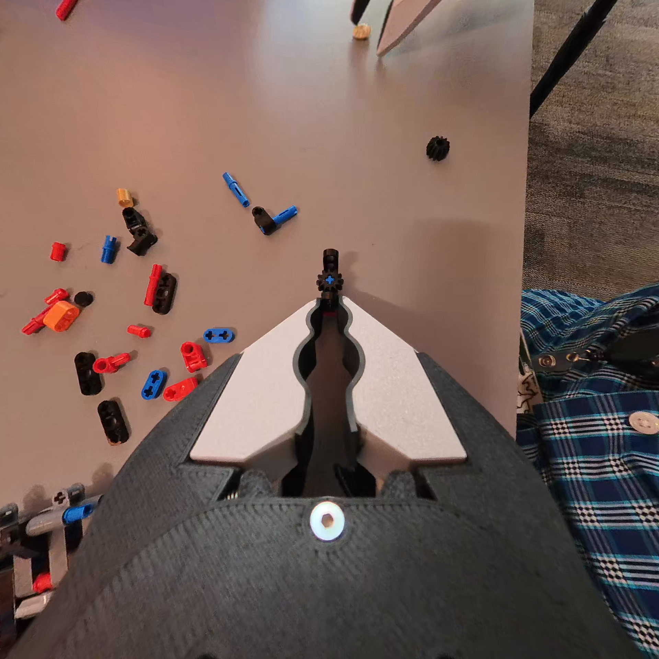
**Measured from the camera, is pixel (391, 8) farther than pixel (255, 366)? Write 1 for yes and 0 for no.**
1

**Estimate the distance from the camera to pixel (161, 297). A rough figure will do. Use a full sentence.**
From the viewpoint of this photo, pixel (161, 297) is 15 centimeters away.

**Camera distance of pixel (46, 346)? A rough figure will do. Use a full sentence.**
Pixel (46, 346) lies at roughly 15 centimeters from the camera.

**Along the camera's depth axis, how much farther is pixel (78, 277) than pixel (10, 640)? A rough figure will do. Use a full sentence.**
The distance from the camera to pixel (78, 277) exceeds that to pixel (10, 640) by 5 centimeters.

**is the camera less than 30 centimeters away from pixel (215, 120)
Write 1 for yes and 0 for no.**
1

